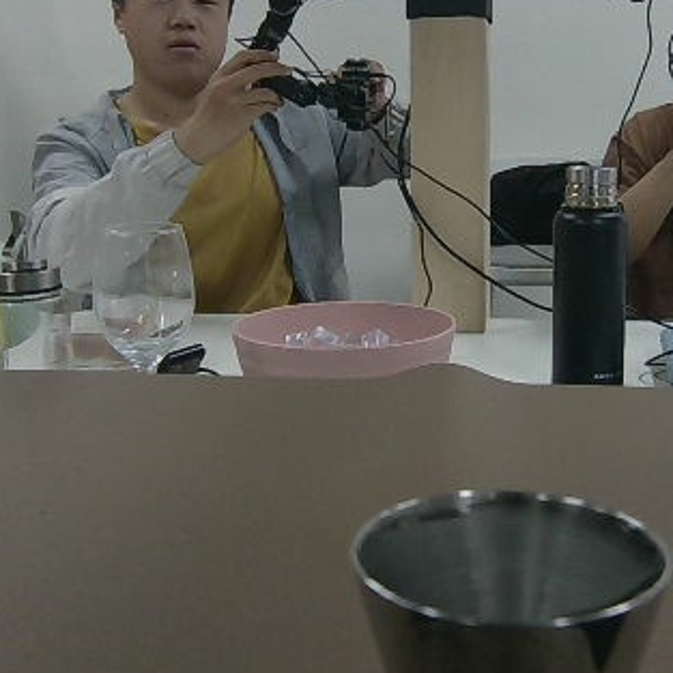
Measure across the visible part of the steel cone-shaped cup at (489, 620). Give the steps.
True span ~ 4.1 cm
Opposite edges: (370, 620), (650, 620)
Span in pixels = 650 - 370 = 280 px
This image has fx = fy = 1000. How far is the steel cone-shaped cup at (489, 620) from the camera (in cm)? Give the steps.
Depth = focal length * true span / span in pixels = 1000 * 4.1 / 280 = 14.6 cm
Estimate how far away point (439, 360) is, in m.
0.831
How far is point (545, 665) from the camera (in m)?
0.140
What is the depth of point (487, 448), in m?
0.531
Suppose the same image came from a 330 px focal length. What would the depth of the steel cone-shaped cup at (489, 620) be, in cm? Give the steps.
Depth = focal length * true span / span in pixels = 330 * 4.1 / 280 = 4.8 cm
